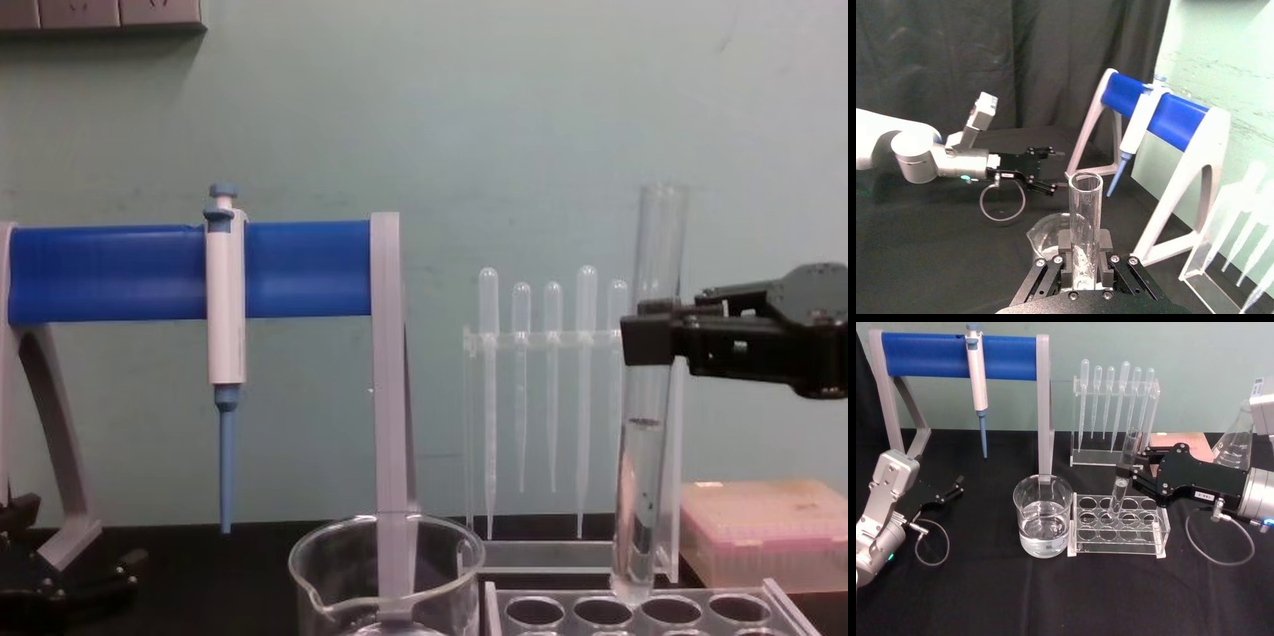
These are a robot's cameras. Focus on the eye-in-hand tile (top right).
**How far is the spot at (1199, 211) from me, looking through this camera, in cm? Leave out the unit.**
46.5

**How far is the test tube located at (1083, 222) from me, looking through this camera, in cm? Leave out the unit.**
12.9

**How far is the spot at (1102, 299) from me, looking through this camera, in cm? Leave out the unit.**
9.4

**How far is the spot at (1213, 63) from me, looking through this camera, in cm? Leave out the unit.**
73.5

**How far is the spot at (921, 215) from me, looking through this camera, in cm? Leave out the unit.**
49.8

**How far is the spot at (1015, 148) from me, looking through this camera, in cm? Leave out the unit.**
78.1

